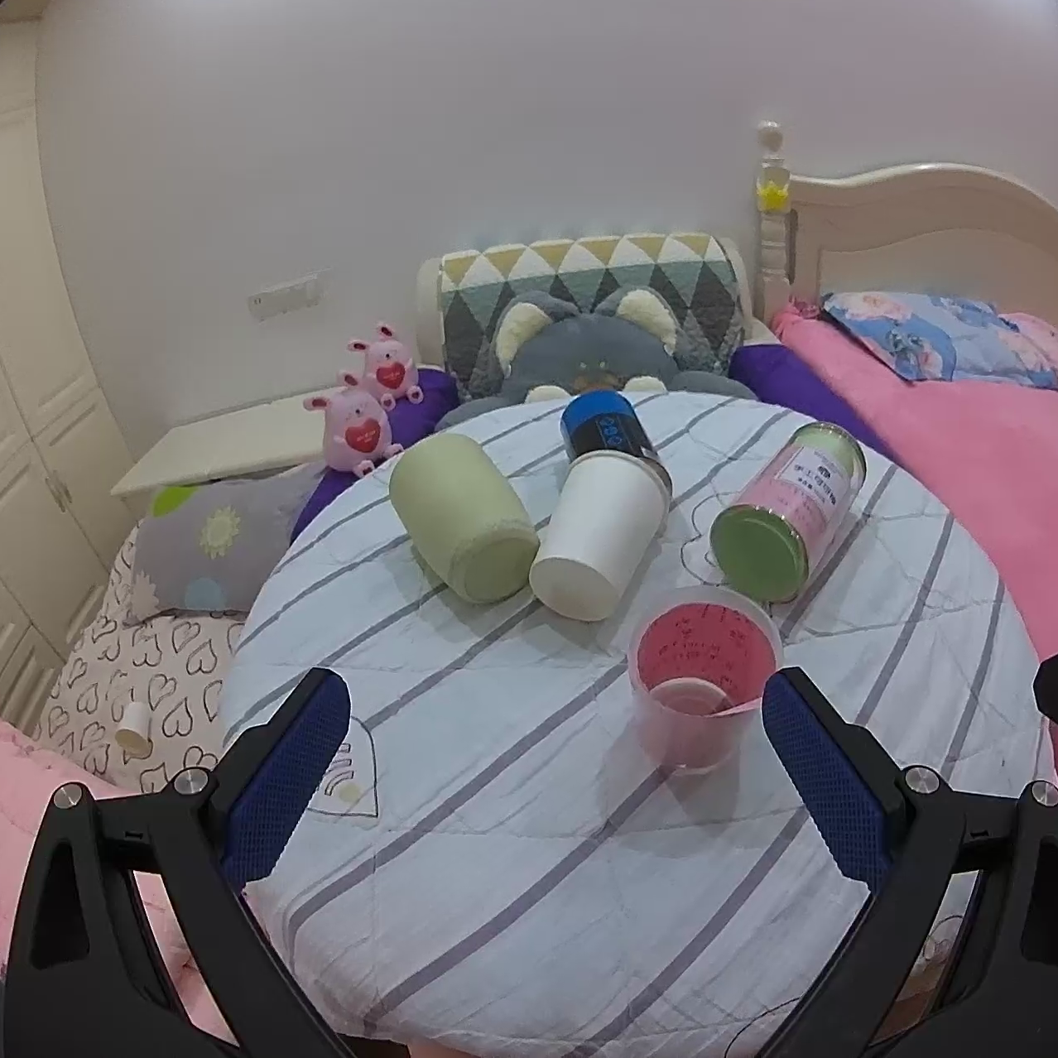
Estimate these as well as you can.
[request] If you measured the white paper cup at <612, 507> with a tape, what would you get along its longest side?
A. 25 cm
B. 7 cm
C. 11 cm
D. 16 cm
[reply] C.
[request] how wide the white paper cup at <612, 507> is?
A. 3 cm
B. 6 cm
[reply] B.
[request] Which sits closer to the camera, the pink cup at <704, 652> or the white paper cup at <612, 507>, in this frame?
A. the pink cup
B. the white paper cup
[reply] A.
